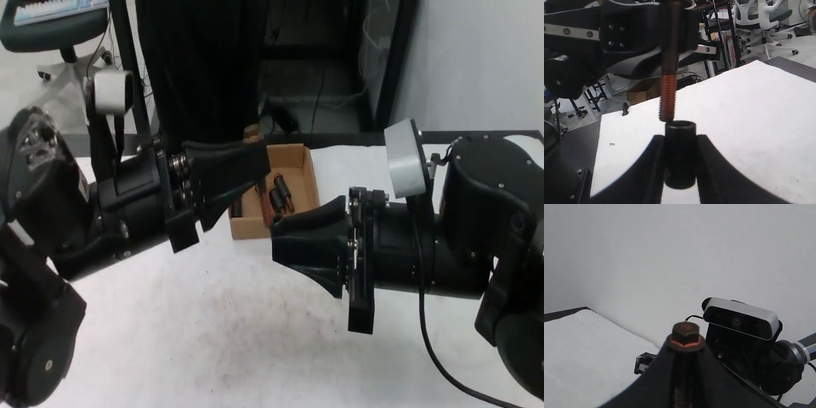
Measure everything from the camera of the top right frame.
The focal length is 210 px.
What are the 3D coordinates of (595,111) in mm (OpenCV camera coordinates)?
(-1045, 231, 2567)

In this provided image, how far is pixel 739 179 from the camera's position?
74mm

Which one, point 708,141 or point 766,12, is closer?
point 708,141

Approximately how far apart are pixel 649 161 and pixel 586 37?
11.6 cm

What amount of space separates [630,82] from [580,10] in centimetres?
301.0

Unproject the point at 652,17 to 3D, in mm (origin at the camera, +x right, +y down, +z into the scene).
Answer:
(-15, -40, 113)

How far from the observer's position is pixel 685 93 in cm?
70.0

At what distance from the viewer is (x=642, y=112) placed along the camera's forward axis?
66.5 centimetres

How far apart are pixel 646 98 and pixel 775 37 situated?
1.980m

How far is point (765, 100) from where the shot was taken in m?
0.534

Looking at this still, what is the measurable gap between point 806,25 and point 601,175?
3203 mm

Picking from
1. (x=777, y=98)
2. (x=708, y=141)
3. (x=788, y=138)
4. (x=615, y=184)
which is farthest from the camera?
(x=777, y=98)

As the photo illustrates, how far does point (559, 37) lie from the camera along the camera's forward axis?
151 millimetres

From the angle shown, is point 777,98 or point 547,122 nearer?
point 547,122

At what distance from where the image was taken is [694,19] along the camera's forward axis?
0.363 ft

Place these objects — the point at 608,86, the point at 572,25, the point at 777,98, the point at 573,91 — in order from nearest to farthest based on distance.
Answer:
the point at 572,25, the point at 573,91, the point at 777,98, the point at 608,86

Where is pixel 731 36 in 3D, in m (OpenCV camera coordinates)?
(0.564, -0.616, 2.318)

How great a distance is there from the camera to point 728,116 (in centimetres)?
51.8

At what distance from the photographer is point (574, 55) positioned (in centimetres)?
16.3

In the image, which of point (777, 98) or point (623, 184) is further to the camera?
point (777, 98)

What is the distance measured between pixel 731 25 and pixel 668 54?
82.12 inches

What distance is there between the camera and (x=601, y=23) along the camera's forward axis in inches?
6.00

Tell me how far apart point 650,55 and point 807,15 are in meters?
3.307
